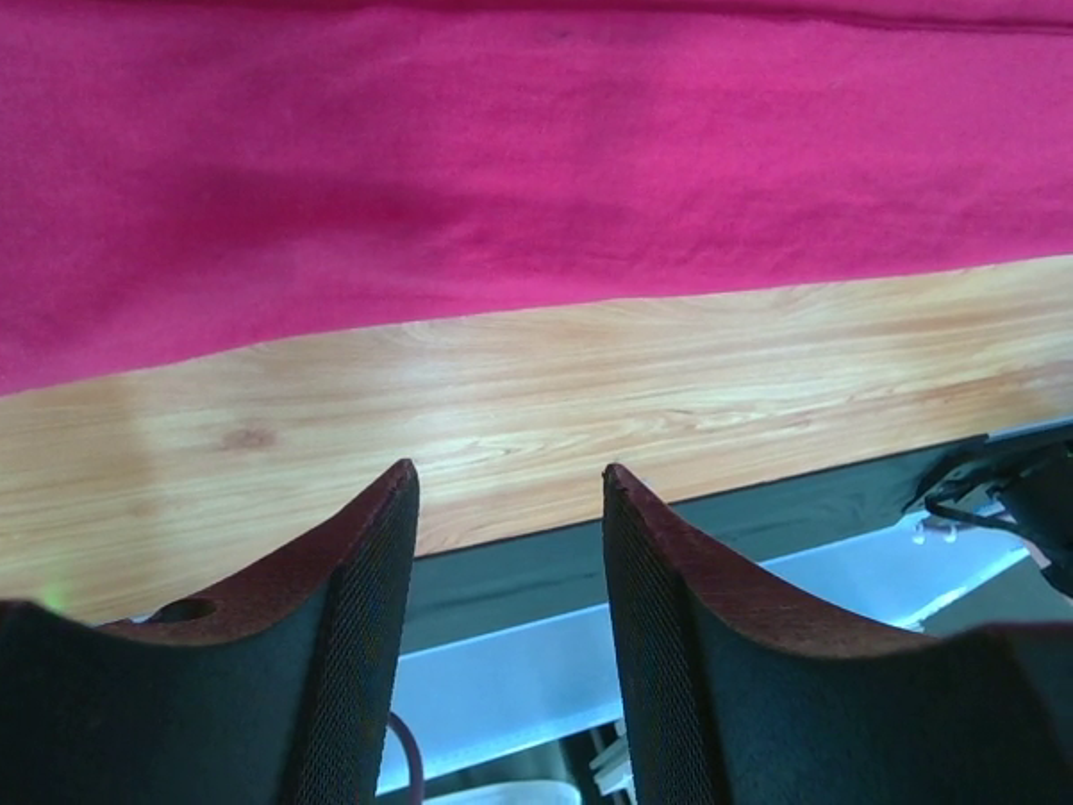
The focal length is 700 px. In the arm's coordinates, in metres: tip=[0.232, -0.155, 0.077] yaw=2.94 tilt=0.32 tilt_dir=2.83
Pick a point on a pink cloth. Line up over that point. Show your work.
Pink cloth: at (202, 152)
Going straight down, the gripper lands at: (441, 294)
Offset right in the picture ≈ -0.046 m
Offset up in the picture ≈ 0.048 m
Picture right, in the arm's axes = (cos(yaw), sin(yaw)) = (cos(2.94), sin(2.94)) = (-0.980, 0.200)
Picture up, in the arm's axes = (-sin(yaw), cos(yaw)) = (-0.200, -0.980)
Move = offset right · picture right + offset up · picture up = -0.046 · (-0.980, 0.200) + 0.048 · (-0.200, -0.980) = (0.035, -0.056) m
Goal = tip + move = (0.232, -0.155) + (0.035, -0.056) = (0.267, -0.211) m
Length of the move = √(0.035² + (-0.056)²) = 0.066 m
Lined up before the move (within 0.02 m)? 0.066 ≥ 0.02, so no
